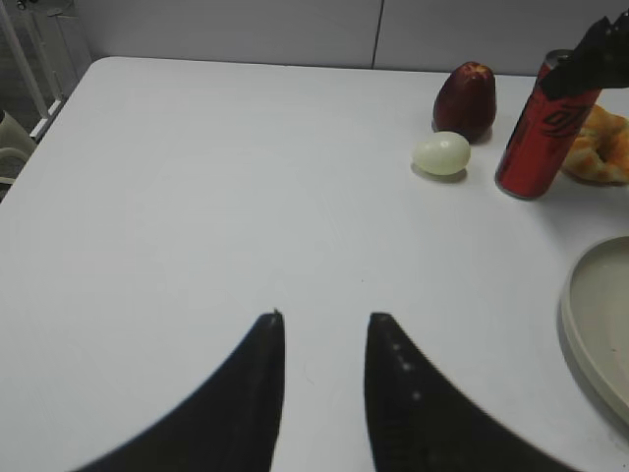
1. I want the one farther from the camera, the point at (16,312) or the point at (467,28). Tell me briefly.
The more distant is the point at (467,28).
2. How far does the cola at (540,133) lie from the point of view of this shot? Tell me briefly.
About 43.6 cm.
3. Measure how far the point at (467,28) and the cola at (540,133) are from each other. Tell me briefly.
Around 26.4 cm, point to point.
